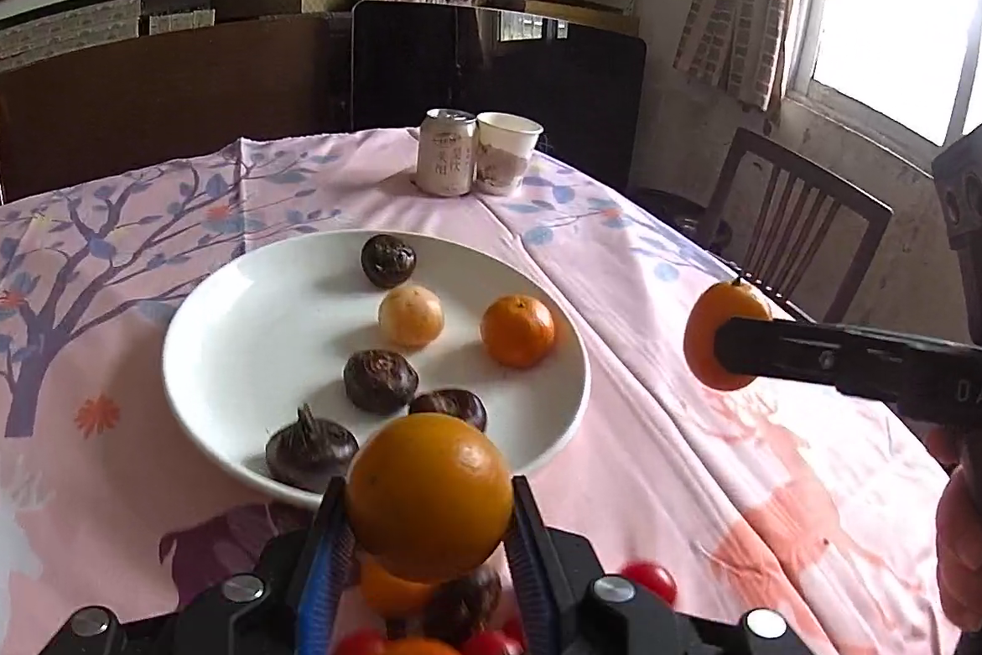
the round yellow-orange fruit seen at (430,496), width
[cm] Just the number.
3.5
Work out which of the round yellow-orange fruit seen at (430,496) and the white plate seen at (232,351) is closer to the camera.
round yellow-orange fruit
